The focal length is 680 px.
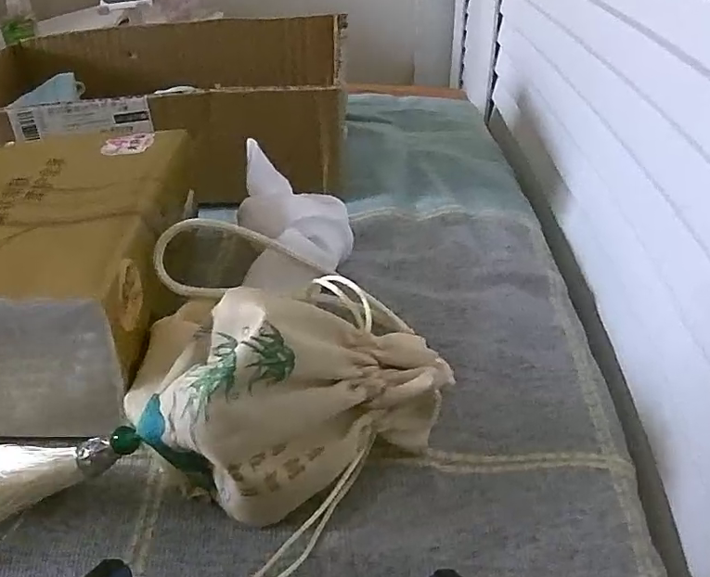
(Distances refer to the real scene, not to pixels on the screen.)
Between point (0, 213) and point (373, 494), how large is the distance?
0.16 m

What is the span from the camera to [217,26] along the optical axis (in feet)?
1.38

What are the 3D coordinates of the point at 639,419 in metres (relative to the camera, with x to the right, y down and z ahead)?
(0.108, 0.045, 0.243)

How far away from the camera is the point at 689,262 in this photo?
21.5cm

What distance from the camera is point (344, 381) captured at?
0.19 meters

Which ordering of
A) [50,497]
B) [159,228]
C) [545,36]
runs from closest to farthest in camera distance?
[50,497] < [159,228] < [545,36]

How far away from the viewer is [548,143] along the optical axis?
0.39 meters

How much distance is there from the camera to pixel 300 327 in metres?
0.18

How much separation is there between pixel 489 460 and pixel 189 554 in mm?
97

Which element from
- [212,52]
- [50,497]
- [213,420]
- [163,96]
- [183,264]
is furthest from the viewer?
[212,52]

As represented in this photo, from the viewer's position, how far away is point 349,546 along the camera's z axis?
0.18 m

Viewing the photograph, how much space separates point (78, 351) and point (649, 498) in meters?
0.19

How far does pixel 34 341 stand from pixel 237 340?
0.06m

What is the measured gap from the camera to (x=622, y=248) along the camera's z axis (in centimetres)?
27.5

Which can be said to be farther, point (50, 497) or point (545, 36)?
point (545, 36)

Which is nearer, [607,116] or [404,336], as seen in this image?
[404,336]

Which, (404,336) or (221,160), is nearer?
(404,336)

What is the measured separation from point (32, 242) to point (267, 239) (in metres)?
0.08

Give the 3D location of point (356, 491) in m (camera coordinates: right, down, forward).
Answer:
(0.001, 0.060, 0.200)

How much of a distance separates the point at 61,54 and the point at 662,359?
0.41 meters

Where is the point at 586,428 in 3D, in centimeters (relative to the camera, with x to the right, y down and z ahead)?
(8.0, 4.5, 22.7)

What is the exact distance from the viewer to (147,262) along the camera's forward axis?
0.745 ft

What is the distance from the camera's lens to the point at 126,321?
0.20 m
